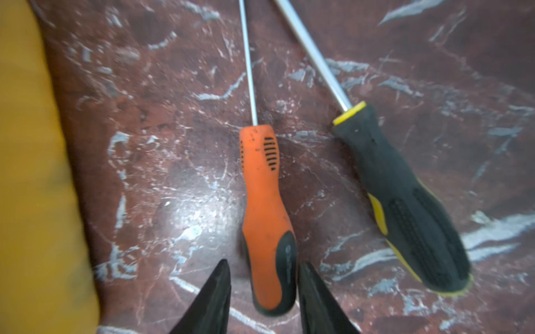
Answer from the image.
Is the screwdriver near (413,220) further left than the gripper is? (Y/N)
N
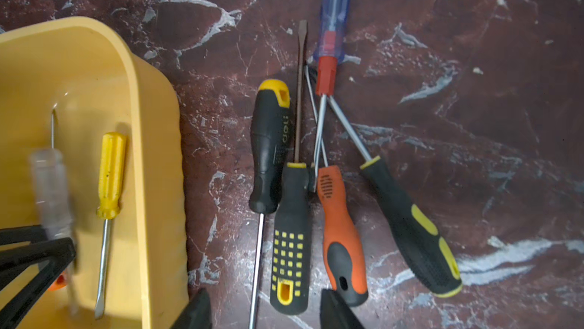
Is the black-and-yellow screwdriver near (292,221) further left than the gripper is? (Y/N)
N
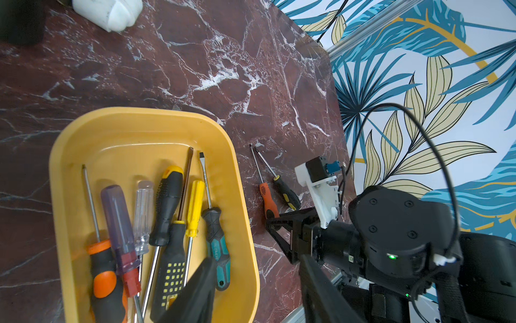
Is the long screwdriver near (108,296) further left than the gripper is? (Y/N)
Y
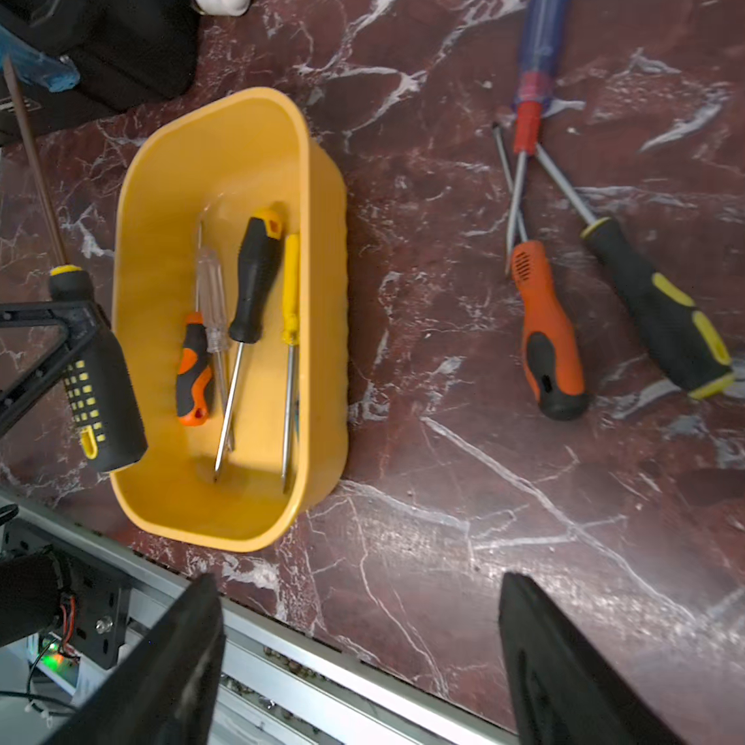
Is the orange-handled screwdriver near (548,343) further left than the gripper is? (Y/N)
N
